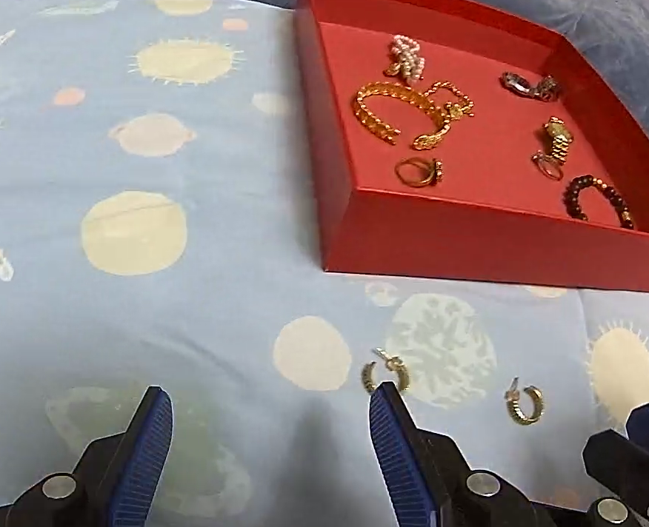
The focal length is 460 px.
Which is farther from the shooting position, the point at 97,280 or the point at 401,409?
the point at 97,280

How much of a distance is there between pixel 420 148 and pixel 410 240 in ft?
0.319

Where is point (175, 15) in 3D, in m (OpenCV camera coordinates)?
(-0.104, -0.184, 0.290)

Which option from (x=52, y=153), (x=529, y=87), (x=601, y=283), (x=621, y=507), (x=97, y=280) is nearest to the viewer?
(x=621, y=507)

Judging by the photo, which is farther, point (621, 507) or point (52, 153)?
point (52, 153)

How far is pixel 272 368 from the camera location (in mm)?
160

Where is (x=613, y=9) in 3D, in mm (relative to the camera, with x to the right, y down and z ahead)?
(645, -553, 740)

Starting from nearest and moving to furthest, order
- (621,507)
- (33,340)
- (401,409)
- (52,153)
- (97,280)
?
1. (621,507)
2. (401,409)
3. (33,340)
4. (97,280)
5. (52,153)

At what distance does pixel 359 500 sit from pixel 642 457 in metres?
0.099

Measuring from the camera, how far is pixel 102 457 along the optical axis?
8.2 cm

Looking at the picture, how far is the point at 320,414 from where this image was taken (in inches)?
6.08

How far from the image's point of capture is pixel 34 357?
13.7 centimetres

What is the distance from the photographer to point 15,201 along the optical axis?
171 mm

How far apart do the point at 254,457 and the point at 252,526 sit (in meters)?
0.023

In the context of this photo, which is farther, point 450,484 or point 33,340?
point 33,340

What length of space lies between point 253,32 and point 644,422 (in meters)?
0.328

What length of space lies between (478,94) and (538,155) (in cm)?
6.9

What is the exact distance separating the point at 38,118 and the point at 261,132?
0.122 m

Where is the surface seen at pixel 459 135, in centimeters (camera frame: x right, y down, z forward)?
(8.7, -8.1, 27.5)

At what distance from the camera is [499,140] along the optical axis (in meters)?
0.285

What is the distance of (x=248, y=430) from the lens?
5.71 inches

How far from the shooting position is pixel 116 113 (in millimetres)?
217

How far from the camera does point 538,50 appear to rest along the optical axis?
1.153 ft
